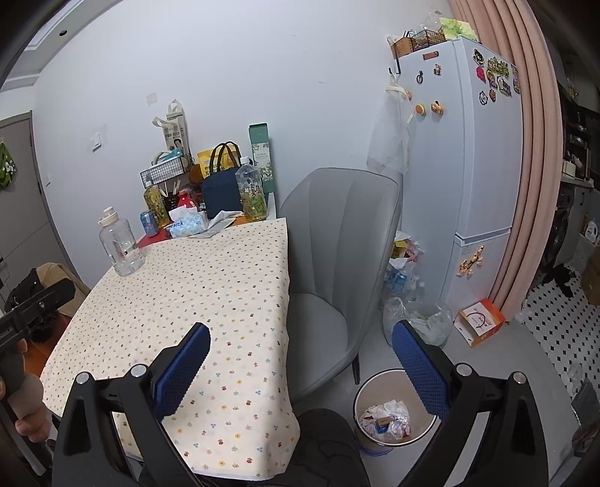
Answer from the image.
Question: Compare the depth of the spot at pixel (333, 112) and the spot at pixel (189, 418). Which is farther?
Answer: the spot at pixel (333, 112)

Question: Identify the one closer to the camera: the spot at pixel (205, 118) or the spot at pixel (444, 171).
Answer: the spot at pixel (444, 171)

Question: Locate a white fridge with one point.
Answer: (469, 169)

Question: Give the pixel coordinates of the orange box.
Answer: (480, 322)

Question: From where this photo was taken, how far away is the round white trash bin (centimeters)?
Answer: around 64.1 cm

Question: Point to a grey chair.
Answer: (338, 244)

